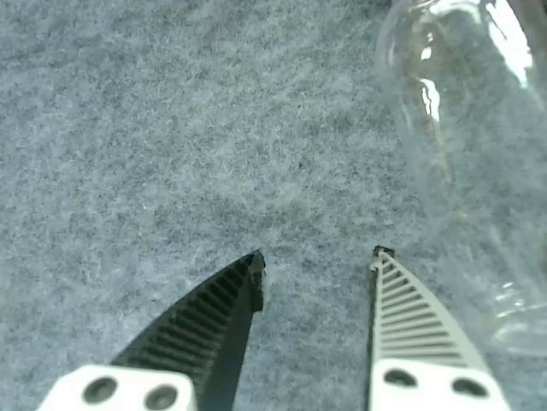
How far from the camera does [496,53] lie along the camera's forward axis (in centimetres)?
12.1

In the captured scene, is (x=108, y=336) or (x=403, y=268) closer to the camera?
(x=403, y=268)

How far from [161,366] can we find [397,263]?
70 millimetres

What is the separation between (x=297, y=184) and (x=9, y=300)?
131 mm

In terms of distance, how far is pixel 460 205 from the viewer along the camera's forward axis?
12.1 centimetres

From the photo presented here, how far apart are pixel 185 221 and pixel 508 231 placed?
107 mm

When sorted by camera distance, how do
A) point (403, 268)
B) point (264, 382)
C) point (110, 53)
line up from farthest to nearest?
point (110, 53) > point (264, 382) > point (403, 268)

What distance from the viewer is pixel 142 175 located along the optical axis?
0.150 m

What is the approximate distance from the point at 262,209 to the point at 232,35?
6.6 centimetres

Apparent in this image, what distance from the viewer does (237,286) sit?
0.111 metres

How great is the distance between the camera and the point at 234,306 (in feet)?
0.338

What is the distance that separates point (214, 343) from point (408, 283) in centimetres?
5.4

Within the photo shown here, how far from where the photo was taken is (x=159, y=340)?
0.295ft

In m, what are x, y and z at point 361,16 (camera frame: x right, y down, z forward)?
(0.030, -0.064, 0.133)

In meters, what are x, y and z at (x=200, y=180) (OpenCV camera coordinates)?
(-0.027, -0.009, 0.144)

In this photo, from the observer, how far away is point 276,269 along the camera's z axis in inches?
5.29

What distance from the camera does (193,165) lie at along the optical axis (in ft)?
0.475

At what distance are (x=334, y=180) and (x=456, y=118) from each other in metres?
0.043

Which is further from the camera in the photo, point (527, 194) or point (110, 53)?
point (110, 53)

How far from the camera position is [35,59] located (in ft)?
0.548

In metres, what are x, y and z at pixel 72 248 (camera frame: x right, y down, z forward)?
(-0.081, 0.017, 0.156)

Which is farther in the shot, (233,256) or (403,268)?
(233,256)

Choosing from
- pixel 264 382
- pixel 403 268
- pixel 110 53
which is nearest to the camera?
pixel 403 268
